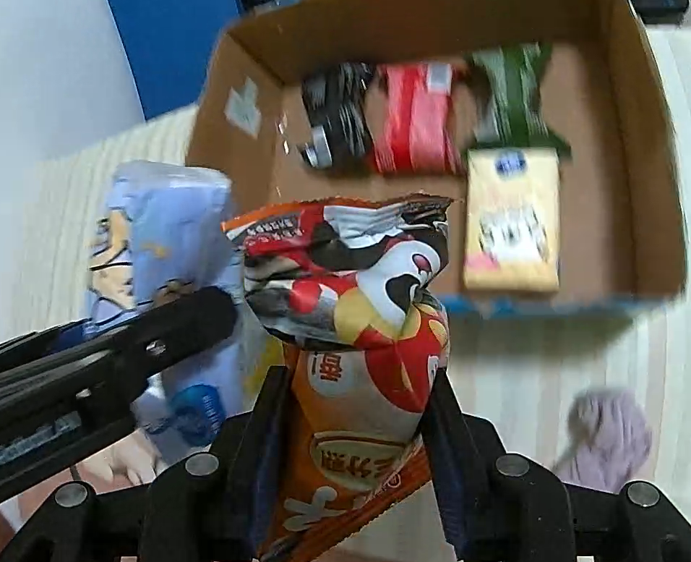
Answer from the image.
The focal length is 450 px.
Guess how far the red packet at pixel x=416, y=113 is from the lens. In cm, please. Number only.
32.6
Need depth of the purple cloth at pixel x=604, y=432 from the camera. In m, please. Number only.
0.240
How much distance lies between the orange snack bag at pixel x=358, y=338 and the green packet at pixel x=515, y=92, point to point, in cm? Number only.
25.3
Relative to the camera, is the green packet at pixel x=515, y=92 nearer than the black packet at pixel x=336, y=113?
Yes
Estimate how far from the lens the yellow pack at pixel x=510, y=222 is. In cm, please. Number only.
26.5
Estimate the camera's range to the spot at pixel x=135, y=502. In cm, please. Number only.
6.9
